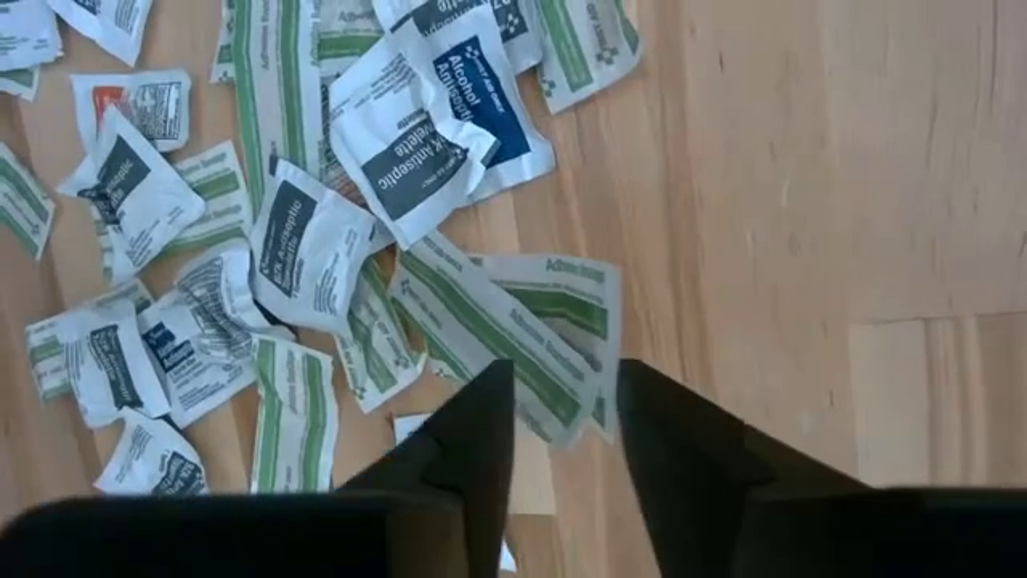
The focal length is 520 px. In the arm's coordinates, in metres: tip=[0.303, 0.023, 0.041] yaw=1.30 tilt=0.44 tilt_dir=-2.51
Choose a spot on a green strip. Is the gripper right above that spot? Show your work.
Green strip: at (539, 379)
Going straight down, the gripper lands at: (612, 340)
Error right in the image ≈ -0.020 m
Error up in the image ≈ -0.012 m
Image right, in the arm's axes = (cos(yaw), sin(yaw)) = (cos(1.30), sin(1.30)) = (0.267, 0.964)
Image up, in the arm's axes = (-sin(yaw), cos(yaw)) = (-0.964, 0.267)
Move = error right * image right + error up * image up = -0.020 * (0.267, 0.964) + (-0.012) * (-0.964, 0.267) = (0.006, -0.022) m
Target = tip + move = (0.303, 0.023) + (0.006, -0.022) = (0.309, 0.001) m
Length of the move = sqrt(0.006^2 + (-0.022)^2) = 0.023 m
Lined up (within 0.02 m)? 0.023 >= 0.02, so no
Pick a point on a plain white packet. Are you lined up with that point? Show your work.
Plain white packet: at (140, 195)
Going straight down, the gripper lands at: (612, 340)
Error right in the image ≈ -0.184 m
Error up in the image ≈ 0.046 m
Image right, in the arm's axes = (cos(yaw), sin(yaw)) = (cos(1.30), sin(1.30)) = (0.267, 0.964)
Image up, in the arm's axes = (-sin(yaw), cos(yaw)) = (-0.964, 0.267)
Move = error right * image right + error up * image up = -0.184 * (0.267, 0.964) + 0.046 * (-0.964, 0.267) = (-0.093, -0.165) m
Target = tip + move = (0.303, 0.023) + (-0.093, -0.165) = (0.210, -0.142) m
Length of the move = sqrt((-0.093)^2 + (-0.165)^2) = 0.189 m
Lined up (within 0.02 m)? 0.189 >= 0.02, so no
